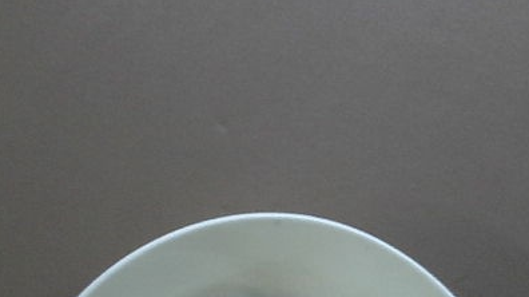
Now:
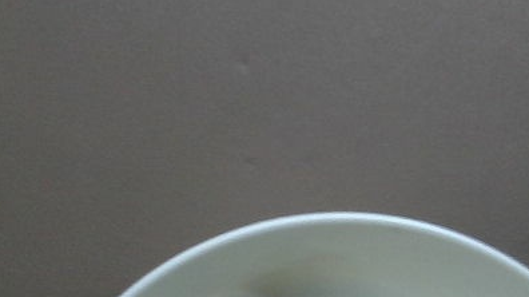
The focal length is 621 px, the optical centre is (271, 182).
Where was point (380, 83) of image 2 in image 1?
[339, 143]
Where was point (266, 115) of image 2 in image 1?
[241, 169]
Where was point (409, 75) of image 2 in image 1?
[364, 137]
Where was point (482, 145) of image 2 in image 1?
[426, 197]
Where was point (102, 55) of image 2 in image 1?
[101, 116]
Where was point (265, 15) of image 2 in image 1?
[242, 84]
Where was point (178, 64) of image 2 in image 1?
[166, 125]
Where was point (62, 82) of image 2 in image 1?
[66, 138]
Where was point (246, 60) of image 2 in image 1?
[225, 122]
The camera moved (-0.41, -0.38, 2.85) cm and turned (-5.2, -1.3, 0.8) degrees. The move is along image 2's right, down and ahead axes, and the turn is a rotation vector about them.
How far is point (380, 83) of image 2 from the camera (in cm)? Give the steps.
Match in image 1: (339, 143)
Lens distortion: small
Corrected for the turn = (339, 143) rotated by (5.2, 1.3, -0.8) degrees = (353, 85)
Disparity in x = 353 - 380 = -27 px
Pixels from centre = 353 - 271 = 82 px
Depth = (focal length * move right - pixels from centre * move ahead) / disparity = (621 * (-0.41) - 82 * 2.85) / (-27) = (-254.61 - 233.7) / (-27) = -488.31 / (-27) = 18.1 cm
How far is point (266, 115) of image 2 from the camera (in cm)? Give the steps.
Match in image 1: (241, 169)
Lens distortion: small
Corrected for the turn = (241, 169) rotated by (5.2, 1.3, -0.8) degrees = (254, 113)
Disparity in x = 254 - 266 = -12 px
Pixels from centre = 254 - 271 = -17 px
Depth = (focal length * move right - pixels from centre * move ahead) / disparity = (621 * (-0.41) - (-17) * 2.85) / (-12) = (-254.61 - (-48.45)) / (-12) = -206.16 / (-12) = 17.2 cm
